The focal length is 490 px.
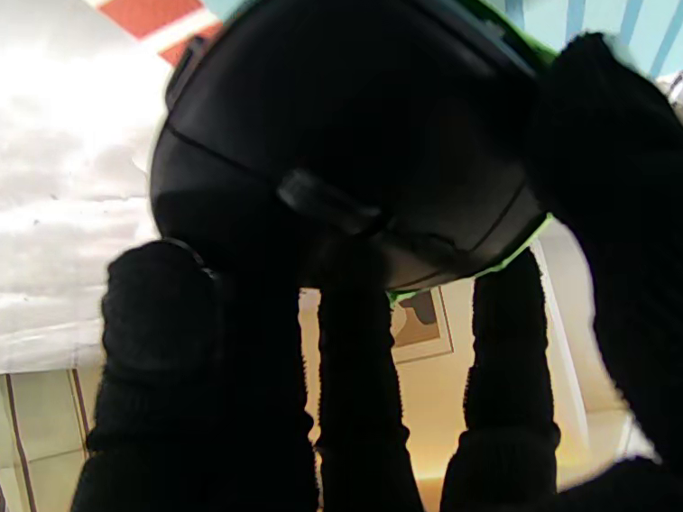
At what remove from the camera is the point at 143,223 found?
9.76 inches

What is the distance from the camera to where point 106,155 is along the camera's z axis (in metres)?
0.183

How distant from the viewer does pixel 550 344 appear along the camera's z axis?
0.479 meters

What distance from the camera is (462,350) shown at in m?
0.535

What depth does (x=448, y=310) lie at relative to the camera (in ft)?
1.805

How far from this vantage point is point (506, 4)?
13.8 cm

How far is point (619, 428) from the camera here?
17.04 inches

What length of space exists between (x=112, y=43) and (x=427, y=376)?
49.4cm

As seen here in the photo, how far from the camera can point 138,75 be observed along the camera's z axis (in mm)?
144

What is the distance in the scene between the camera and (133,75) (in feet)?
0.471

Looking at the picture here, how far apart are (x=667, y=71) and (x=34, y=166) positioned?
0.250 m

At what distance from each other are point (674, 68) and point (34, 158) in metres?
0.248

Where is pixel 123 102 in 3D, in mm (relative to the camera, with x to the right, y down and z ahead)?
(-65, -46, 155)

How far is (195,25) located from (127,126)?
0.055 meters

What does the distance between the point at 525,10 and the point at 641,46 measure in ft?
0.218

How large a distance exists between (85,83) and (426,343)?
478mm

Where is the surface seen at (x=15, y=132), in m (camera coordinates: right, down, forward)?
(-0.098, -0.038, 0.160)

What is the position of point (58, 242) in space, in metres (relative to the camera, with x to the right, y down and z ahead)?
(-0.136, -0.006, 0.253)
